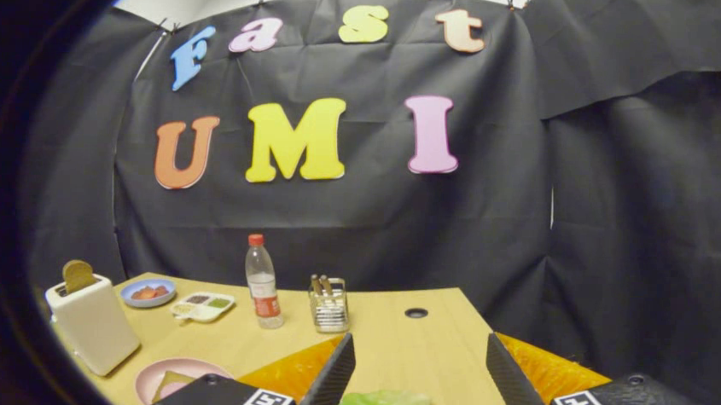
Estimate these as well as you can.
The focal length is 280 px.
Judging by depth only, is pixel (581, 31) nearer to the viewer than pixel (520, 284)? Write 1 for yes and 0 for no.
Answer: 1
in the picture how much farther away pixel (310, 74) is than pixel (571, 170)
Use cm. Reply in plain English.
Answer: Close to 23.2cm.
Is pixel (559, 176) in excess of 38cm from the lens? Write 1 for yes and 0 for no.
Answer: 1
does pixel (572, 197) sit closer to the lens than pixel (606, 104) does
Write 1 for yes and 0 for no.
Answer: 0
